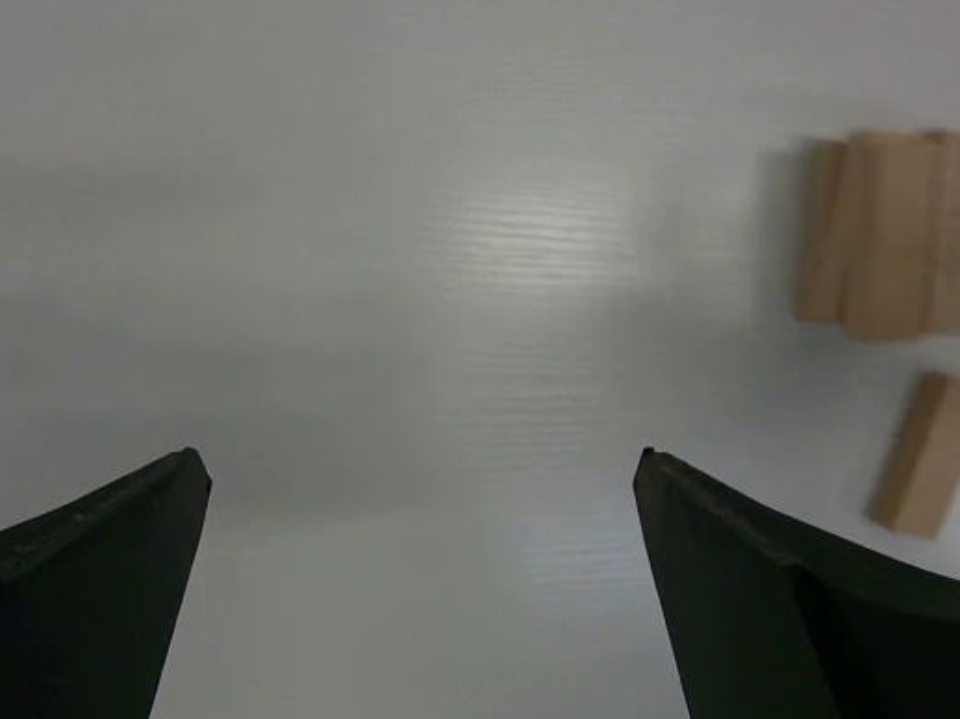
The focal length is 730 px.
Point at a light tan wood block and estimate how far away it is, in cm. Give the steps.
Pixel: (947, 414)
Endpoints: (900, 531), (959, 381)
Span in pixels = sqrt((959 - 900)^2 + (531 - 381)^2) = 161 px
True span ≈ 7.2 cm
Distance from the camera = focal length * true span / span in pixels = 730 * 7.2 / 161 = 32.6 cm
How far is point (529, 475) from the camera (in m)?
0.315
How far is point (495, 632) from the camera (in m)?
0.327
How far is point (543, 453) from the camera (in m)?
0.314
